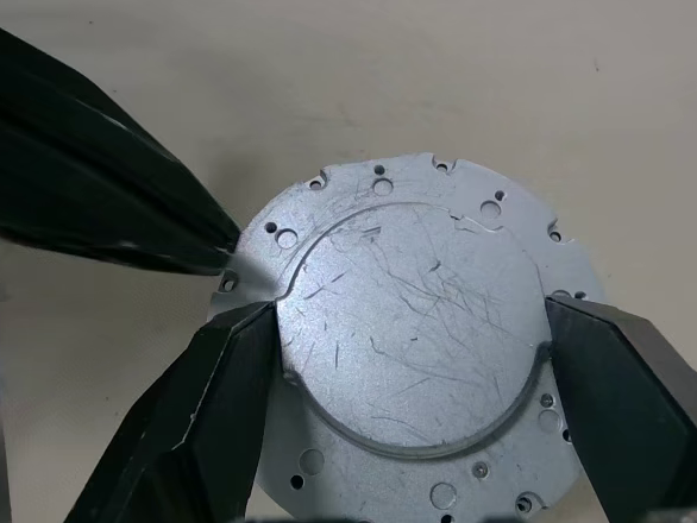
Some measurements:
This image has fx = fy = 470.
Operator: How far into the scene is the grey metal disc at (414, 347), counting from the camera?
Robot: about 93 millimetres
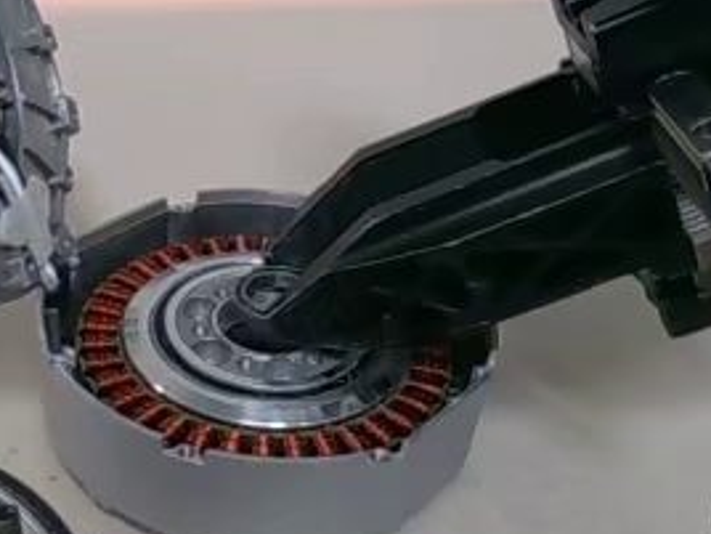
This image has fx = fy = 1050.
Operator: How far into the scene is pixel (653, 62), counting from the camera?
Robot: about 171 millimetres
